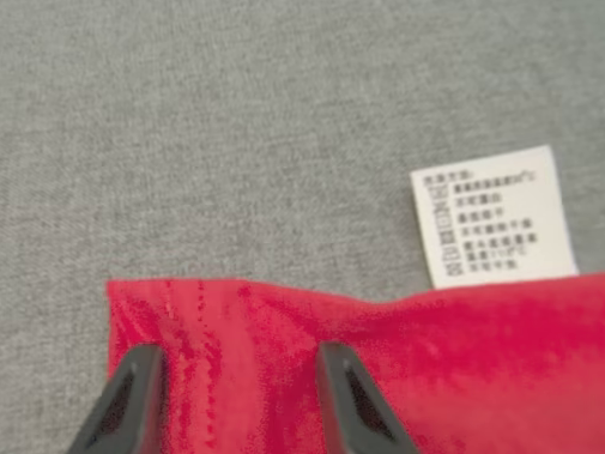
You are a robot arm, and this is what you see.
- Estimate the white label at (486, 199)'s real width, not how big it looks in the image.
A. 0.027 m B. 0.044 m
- A. 0.027 m
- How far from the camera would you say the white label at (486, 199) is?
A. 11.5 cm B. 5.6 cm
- A. 11.5 cm
